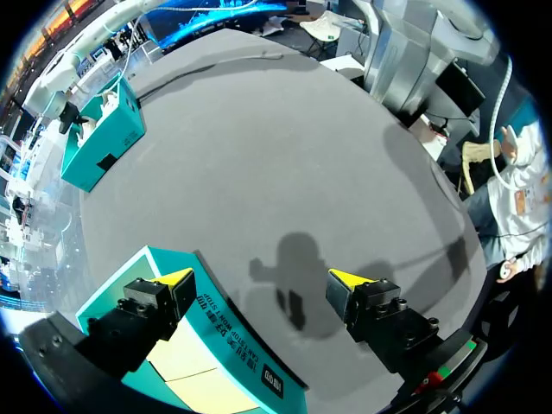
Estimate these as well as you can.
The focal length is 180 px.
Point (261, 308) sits 0.285m from the camera.
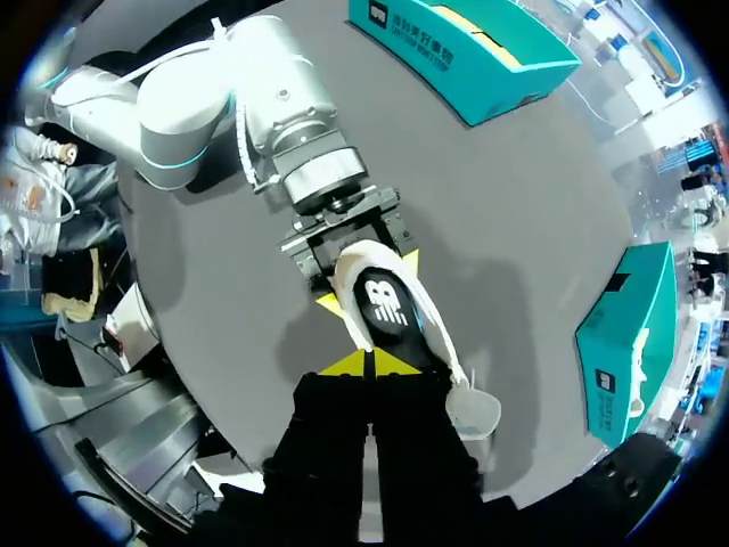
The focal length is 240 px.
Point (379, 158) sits 0.306m from the camera.
